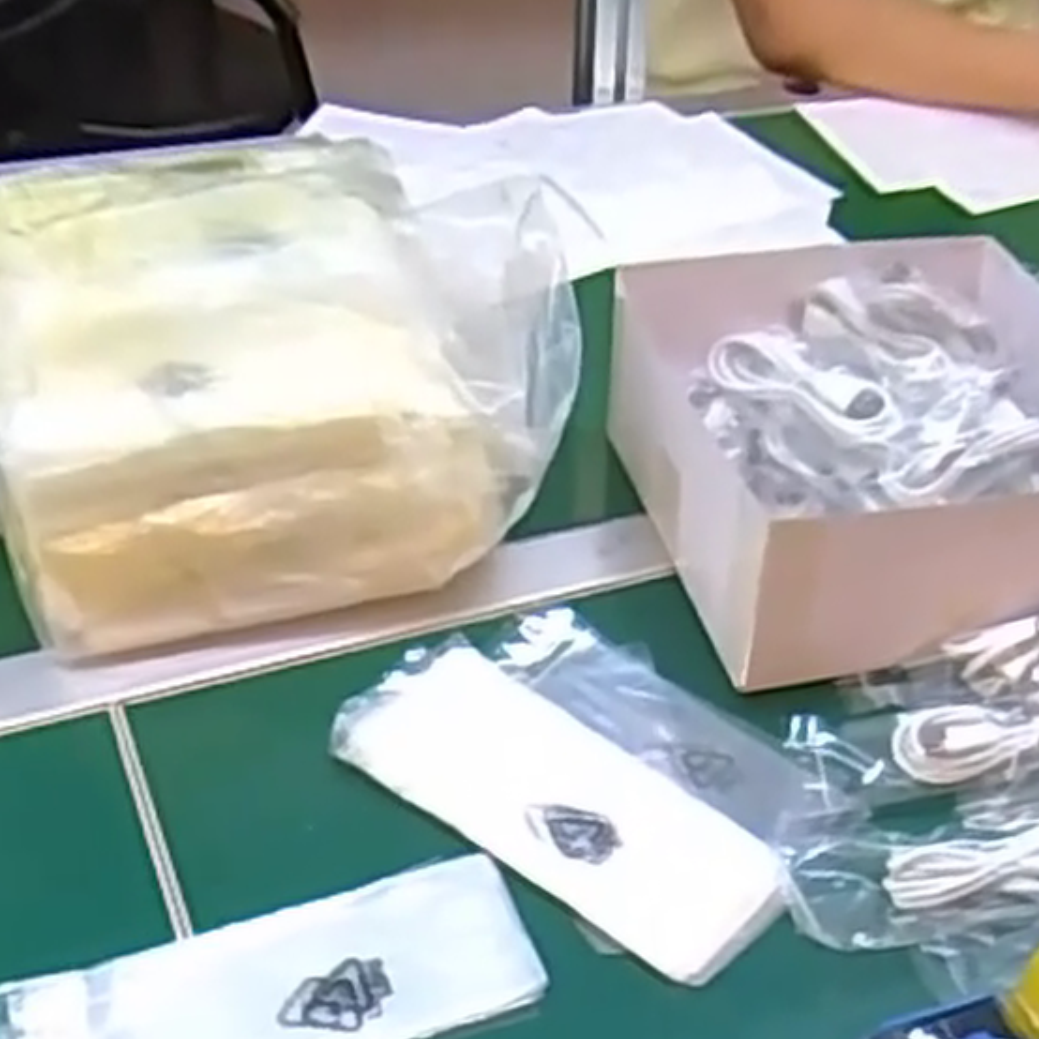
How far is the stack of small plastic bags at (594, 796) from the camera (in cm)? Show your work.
Edge pixels: (407, 657), (784, 911)
Real span ≈ 18.1 cm
Span in pixels = √((784 - 407)² + (911 - 657)²) = 455 px
Focal length ≈ 1480 px
Depth = focal length · real span / span in pixels = 1480 · 18.1 / 455 = 58.9 cm
